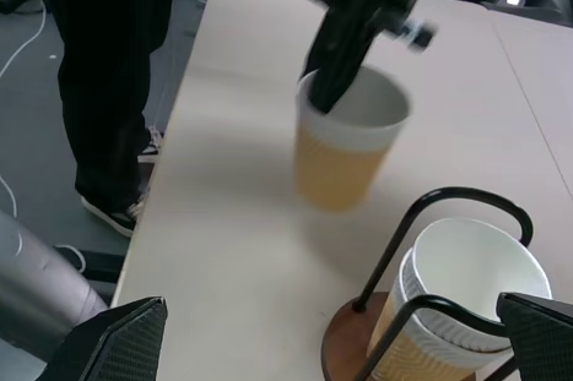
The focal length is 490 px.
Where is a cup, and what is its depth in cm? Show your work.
Position in the image: (341, 147)
Endpoints: (297, 137), (394, 140)
Span in pixels = √((394 - 297)² + (140 - 137)²) = 97 px
True span ≈ 6.3 cm
Depth = focal length × true span / span in pixels = 490 × 6.3 / 97 = 31.8 cm
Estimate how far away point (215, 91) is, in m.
0.470
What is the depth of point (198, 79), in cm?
47.9
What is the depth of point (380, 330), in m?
0.274
